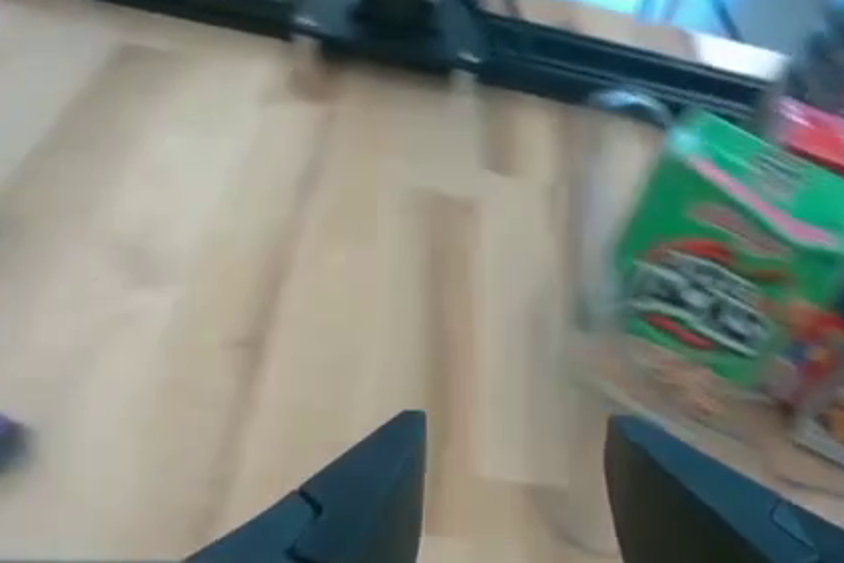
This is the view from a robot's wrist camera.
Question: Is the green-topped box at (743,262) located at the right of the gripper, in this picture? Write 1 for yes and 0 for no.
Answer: 1

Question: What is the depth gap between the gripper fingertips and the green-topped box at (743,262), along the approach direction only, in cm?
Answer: 12.5 centimeters ahead.

